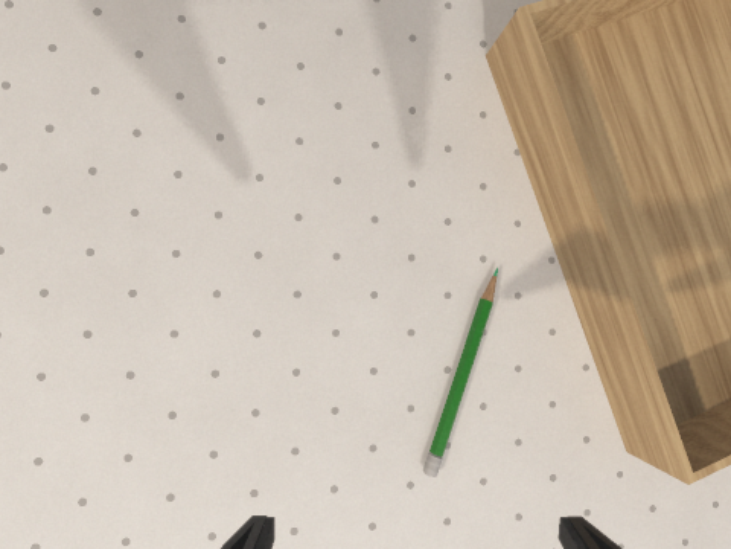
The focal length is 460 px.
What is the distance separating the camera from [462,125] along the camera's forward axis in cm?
23.6

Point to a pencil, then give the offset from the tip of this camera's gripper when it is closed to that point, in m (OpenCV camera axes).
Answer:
(460, 380), offset (0.035, -0.009, 0.114)

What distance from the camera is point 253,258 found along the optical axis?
0.734 feet

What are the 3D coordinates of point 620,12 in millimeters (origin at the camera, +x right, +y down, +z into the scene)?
(134, -137, 233)

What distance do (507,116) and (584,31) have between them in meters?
0.064

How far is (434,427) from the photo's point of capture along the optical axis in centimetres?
22.9

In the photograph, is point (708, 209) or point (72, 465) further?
point (708, 209)

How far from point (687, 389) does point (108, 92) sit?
33.1cm

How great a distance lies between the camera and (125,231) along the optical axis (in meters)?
0.219

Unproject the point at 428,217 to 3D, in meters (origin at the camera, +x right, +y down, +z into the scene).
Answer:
(0.033, -0.029, 0.233)

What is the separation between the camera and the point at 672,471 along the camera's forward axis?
20.6 cm

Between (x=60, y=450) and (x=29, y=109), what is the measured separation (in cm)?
15.7

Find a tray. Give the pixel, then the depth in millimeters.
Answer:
[704,208], 245 millimeters

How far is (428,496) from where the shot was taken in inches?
8.97

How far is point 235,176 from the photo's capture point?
224 millimetres

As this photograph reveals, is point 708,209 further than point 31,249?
Yes

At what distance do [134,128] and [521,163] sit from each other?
0.633 feet

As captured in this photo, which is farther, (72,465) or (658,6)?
(658,6)

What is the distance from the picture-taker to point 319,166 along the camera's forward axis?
0.228 m
